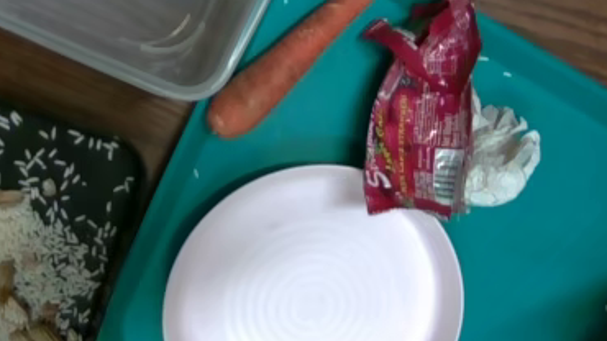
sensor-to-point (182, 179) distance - 31.4 cm.
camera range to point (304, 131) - 32.8 cm.
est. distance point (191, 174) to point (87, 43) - 9.5 cm.
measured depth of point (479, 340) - 36.8 cm.
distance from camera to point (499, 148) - 32.3 cm.
